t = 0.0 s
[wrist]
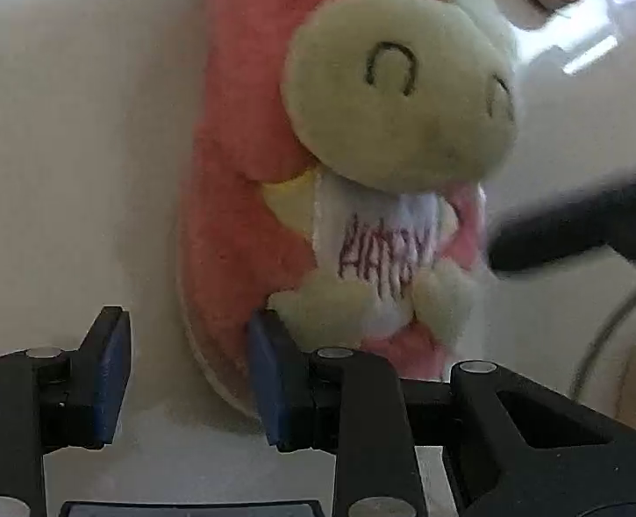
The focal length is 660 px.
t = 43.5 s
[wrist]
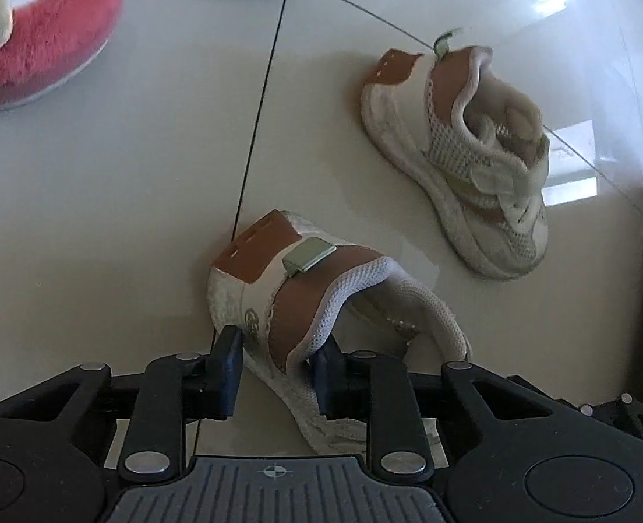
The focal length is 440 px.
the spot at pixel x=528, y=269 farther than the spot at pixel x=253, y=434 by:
6 cm
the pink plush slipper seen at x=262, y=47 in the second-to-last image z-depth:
17 cm
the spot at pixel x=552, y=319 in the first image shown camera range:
31 cm
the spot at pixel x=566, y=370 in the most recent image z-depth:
34 cm
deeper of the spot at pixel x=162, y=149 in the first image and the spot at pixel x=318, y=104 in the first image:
The spot at pixel x=162, y=149 in the first image
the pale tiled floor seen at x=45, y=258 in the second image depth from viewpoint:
15 cm
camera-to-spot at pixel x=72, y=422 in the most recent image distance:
6 cm
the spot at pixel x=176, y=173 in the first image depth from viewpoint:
22 cm
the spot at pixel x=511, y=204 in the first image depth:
32 cm
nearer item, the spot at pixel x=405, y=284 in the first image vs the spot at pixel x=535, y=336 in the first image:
The spot at pixel x=405, y=284 in the first image
